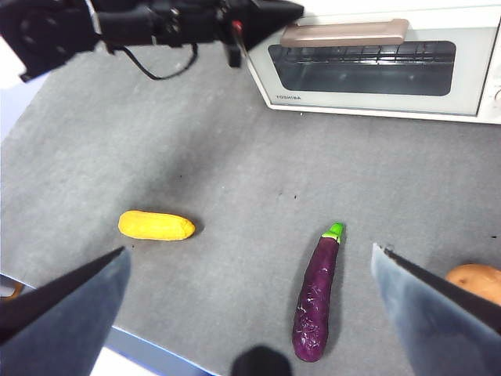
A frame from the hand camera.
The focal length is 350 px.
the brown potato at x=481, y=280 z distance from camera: 0.35 m
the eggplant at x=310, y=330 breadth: 0.03 m
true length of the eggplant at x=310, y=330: 0.15 m
